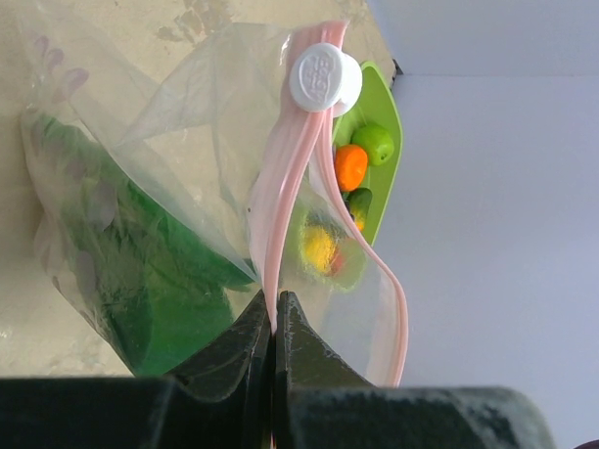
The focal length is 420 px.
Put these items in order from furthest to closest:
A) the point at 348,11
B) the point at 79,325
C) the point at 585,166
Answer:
1. the point at 585,166
2. the point at 348,11
3. the point at 79,325

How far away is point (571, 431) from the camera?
69.5 centimetres

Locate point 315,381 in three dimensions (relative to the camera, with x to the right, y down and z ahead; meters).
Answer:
(0.003, 0.027, 0.073)

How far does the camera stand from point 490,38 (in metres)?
0.814

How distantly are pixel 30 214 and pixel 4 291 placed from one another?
6.7 cm

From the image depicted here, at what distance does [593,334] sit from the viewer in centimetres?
72.0

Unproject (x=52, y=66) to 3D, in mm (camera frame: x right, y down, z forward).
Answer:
(-203, -130, 345)

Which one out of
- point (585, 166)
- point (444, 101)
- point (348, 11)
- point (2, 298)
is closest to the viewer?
point (2, 298)

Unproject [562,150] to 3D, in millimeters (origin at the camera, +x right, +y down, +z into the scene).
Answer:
(516, -146, 823)

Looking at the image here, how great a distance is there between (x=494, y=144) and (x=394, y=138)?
224 mm

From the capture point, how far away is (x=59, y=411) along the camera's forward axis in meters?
0.031

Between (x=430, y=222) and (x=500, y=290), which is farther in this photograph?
(x=430, y=222)

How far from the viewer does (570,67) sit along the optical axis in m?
0.829

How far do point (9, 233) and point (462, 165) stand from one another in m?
0.821

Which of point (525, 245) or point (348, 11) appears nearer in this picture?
point (348, 11)

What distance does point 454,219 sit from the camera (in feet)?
2.879

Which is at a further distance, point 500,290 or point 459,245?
point 459,245

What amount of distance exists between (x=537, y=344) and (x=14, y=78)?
2.770 ft

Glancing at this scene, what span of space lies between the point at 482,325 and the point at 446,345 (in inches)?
3.05

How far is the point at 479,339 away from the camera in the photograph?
0.796 meters

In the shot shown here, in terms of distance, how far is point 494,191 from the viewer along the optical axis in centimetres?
85.7

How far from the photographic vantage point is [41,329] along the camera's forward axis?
381 millimetres

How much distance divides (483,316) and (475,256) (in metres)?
0.118
